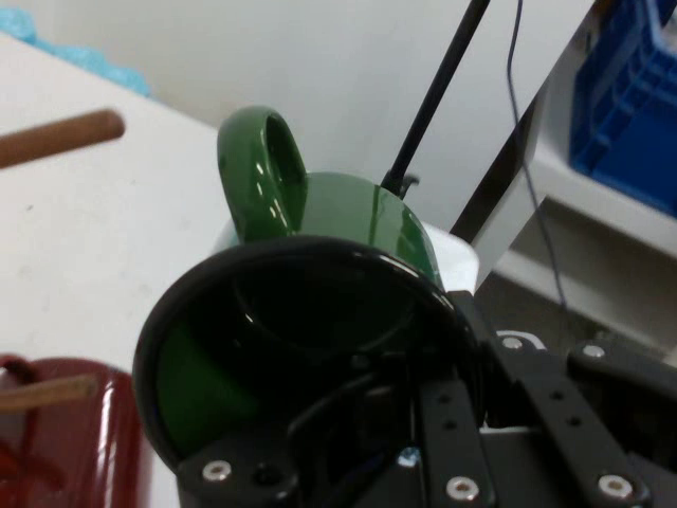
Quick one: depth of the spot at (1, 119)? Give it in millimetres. It's about 568 mm away.
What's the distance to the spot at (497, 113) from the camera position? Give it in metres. It's 0.992 m away.
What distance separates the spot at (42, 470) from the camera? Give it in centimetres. Roughly 27.3 cm.
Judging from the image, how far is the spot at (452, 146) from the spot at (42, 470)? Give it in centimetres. roughly 87.2 cm
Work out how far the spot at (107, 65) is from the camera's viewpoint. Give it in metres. The depth is 0.751 m.
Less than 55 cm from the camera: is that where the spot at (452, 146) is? no
